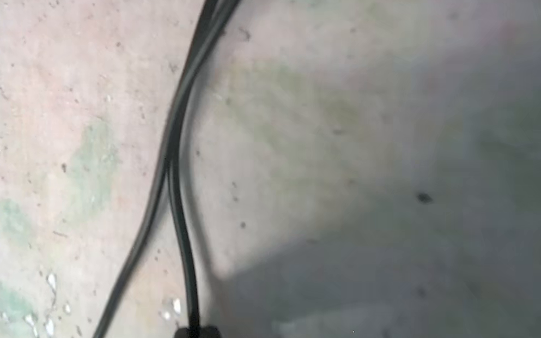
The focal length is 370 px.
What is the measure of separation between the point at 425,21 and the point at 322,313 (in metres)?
0.065

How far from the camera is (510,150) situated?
0.271 feet

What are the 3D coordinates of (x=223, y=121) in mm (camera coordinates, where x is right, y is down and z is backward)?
(-13, -11, -94)

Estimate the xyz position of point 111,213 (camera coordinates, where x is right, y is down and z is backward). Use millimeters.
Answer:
(-48, 13, -106)

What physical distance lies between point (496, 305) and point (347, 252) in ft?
0.095

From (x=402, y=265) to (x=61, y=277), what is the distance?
0.333 ft

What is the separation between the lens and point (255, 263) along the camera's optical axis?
98 millimetres

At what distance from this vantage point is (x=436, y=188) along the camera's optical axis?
0.087 metres

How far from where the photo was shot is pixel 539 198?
0.083m

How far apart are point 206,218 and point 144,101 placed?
0.035 m

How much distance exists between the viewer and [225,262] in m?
0.100

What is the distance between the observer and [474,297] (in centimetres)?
8.9

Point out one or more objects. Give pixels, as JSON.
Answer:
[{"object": "cable", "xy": [175, 156]}]

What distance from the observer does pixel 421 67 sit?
0.272ft

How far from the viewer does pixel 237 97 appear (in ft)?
0.301

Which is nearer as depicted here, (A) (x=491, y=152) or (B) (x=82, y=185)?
(A) (x=491, y=152)
